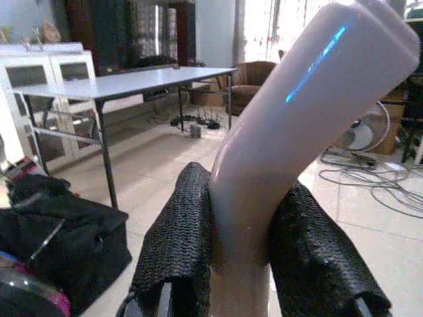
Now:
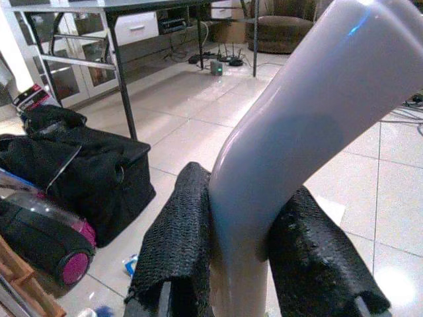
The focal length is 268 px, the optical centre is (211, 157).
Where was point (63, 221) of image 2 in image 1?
[40, 294]
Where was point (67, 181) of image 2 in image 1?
[48, 253]
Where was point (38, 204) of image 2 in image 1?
[17, 278]
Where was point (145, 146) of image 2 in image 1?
[124, 215]
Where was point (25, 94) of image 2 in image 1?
[15, 165]
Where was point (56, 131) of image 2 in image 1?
[41, 199]
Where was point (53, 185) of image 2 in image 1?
[35, 259]
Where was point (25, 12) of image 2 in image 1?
[24, 95]
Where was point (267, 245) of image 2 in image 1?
on the gripper
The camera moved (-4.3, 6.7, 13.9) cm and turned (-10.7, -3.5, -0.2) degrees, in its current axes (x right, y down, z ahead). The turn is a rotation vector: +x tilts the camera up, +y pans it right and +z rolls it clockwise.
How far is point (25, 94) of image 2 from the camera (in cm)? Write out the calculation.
Same point in image 1: (15, 165)
Lens distortion: small
Corrected for the turn = (15, 165) rotated by (10.7, 3.5, 0.2) degrees = (37, 115)
Disparity in y = 115 − 94 = 21 px
Pixels from centre = 115 − 157 = -42 px
Depth = (focal length × move down − pixels from centre × move ahead) ÷ disparity = (268 × 6.7 − (-42) × 13.9) ÷ 21 = (1795.6 − (-583.8)) ÷ 21 = 2379.4 ÷ 21 = 113.3 cm
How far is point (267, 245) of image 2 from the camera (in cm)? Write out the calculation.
Same point in image 1: it moves with the camera, so can't triangulate
Estimated depth ≈ 7.5 cm
